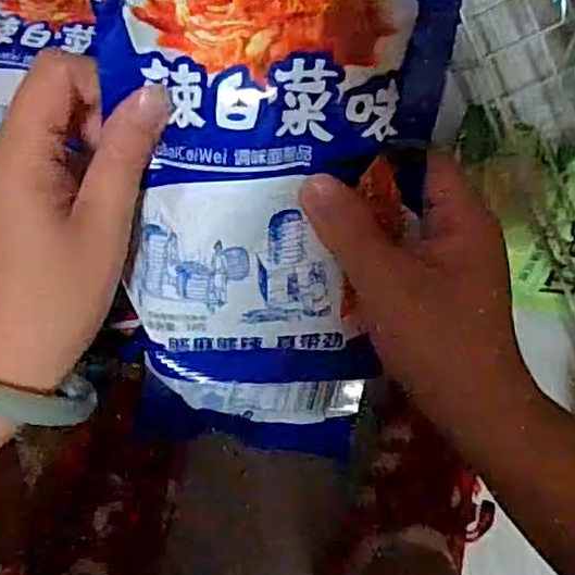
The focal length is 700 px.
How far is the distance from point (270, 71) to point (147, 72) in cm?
5.0

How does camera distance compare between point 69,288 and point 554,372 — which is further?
point 554,372

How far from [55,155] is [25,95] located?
2.4cm

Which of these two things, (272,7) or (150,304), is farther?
(150,304)

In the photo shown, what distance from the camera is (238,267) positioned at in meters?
0.286

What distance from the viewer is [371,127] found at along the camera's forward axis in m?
0.266

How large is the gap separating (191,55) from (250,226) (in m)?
0.070

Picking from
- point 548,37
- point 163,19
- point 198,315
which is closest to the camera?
point 163,19

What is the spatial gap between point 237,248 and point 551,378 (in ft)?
1.303

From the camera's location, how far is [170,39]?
0.257 metres

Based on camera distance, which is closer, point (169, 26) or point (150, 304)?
point (169, 26)

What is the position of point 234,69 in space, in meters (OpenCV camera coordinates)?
(-0.020, -0.081, 0.254)

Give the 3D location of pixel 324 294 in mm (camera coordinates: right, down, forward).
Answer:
(15, 2, 302)

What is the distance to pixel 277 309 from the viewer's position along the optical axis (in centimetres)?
30.0

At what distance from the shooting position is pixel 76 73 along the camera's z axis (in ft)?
0.820

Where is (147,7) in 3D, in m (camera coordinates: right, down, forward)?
(-0.053, -0.107, 0.254)

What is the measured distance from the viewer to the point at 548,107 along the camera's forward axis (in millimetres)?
548

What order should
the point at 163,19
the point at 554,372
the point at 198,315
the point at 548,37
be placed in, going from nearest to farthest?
the point at 163,19 < the point at 198,315 < the point at 548,37 < the point at 554,372

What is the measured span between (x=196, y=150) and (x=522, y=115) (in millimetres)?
371

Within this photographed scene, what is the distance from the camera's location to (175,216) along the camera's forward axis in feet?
0.912

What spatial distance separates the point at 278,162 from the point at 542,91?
35.3 cm

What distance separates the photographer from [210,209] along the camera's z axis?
0.274 metres

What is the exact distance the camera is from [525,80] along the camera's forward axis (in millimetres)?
548
